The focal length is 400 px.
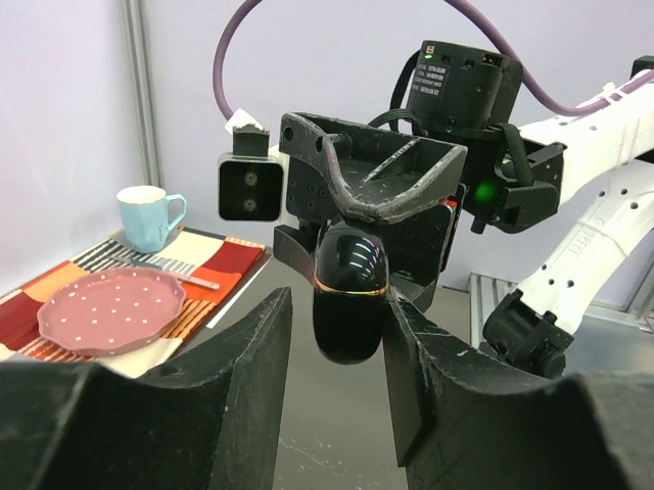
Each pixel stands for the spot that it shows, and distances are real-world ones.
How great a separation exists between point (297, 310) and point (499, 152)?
17.81 inches

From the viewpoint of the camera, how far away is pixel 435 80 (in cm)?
24.7

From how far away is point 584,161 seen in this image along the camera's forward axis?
32.0cm

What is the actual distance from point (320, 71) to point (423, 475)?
723 millimetres

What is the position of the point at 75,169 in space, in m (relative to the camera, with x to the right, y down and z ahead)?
(-0.474, -0.140, 0.728)

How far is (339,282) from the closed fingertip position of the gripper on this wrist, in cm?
3.5

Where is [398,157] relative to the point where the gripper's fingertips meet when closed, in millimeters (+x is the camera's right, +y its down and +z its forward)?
(28, -58, 25)

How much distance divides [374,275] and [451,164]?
2.96 inches

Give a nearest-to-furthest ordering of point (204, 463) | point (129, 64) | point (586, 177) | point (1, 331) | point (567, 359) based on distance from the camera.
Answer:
1. point (204, 463)
2. point (586, 177)
3. point (1, 331)
4. point (567, 359)
5. point (129, 64)

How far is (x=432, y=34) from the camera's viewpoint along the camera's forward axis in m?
0.63

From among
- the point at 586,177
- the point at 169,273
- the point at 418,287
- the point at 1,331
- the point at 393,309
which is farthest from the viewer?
the point at 169,273

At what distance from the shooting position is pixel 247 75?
750 mm

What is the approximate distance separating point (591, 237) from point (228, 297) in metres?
0.52

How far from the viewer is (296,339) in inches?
23.54

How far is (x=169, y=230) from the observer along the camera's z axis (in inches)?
30.78

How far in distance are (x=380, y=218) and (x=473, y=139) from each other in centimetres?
16.7

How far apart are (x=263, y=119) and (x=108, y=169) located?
332 millimetres

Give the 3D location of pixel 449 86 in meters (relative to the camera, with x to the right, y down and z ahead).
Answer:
(0.072, -0.098, 0.244)

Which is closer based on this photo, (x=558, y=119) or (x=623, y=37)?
(x=558, y=119)

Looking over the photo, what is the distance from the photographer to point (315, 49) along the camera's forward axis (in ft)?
2.28

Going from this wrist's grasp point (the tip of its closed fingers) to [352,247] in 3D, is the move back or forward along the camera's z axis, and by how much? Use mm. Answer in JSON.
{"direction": "back", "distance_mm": 32}

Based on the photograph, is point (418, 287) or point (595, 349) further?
point (595, 349)

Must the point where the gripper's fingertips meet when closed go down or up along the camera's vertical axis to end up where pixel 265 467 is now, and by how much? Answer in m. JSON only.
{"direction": "down", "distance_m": 0.039}

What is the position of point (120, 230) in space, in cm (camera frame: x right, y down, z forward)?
(-44.1, -3.2, 82.5)

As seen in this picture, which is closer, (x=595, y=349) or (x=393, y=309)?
(x=393, y=309)

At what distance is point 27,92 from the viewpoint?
616 mm

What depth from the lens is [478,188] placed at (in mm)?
295
